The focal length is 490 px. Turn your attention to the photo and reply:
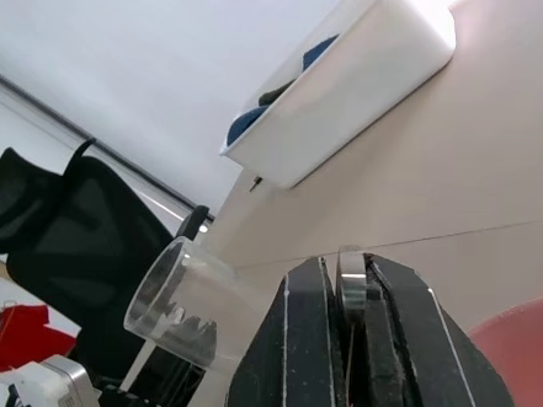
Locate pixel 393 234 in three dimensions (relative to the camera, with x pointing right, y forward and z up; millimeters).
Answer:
(88, 347, -22)

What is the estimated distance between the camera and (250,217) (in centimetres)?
63.0

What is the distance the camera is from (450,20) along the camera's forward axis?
45.2 cm

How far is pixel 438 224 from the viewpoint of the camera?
12.17 inches

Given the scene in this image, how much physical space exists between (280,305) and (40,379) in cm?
23.3

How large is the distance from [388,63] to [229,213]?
35.0cm

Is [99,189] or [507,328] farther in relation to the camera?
[99,189]

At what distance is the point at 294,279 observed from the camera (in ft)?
0.27

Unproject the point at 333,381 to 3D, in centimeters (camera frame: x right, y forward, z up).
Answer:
(0.8, 5.9, -2.2)

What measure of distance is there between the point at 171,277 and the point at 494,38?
0.32 metres

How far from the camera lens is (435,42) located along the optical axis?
1.378 ft

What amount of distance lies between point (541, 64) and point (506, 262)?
16.0cm

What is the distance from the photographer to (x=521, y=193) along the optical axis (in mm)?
267

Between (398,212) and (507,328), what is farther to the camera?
(398,212)

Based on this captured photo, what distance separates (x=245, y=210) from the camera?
65.8 centimetres

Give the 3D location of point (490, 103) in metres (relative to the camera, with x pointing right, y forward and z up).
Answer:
(0.157, 0.346, 0.072)

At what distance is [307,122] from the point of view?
1.540 feet

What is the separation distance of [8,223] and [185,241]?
39.50 inches

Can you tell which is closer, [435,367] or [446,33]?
[435,367]

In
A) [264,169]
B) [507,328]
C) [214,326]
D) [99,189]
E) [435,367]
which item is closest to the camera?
[435,367]

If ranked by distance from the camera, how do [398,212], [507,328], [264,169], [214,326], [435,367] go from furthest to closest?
[264,169]
[398,212]
[214,326]
[507,328]
[435,367]

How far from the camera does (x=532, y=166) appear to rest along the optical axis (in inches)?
10.75

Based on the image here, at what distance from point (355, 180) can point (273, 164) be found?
0.345 feet
